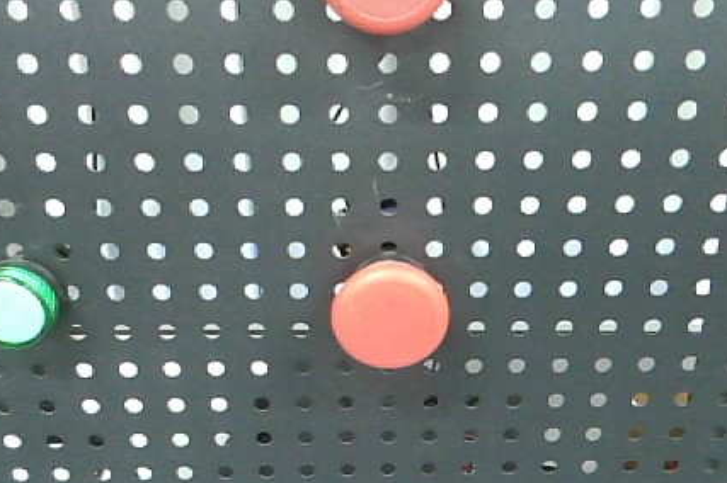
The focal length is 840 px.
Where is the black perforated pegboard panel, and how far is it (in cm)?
(557, 334), 30.0 cm
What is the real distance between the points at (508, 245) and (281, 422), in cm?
10.9
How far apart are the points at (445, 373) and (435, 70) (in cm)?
11.0
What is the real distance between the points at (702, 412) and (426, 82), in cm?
16.6
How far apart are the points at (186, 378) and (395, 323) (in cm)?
8.6
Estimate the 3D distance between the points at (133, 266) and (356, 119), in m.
0.092
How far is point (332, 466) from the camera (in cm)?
32.7
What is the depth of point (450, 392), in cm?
31.2
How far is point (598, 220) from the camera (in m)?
0.281
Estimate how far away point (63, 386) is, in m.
0.308
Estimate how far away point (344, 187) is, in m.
0.276
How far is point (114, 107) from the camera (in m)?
0.263
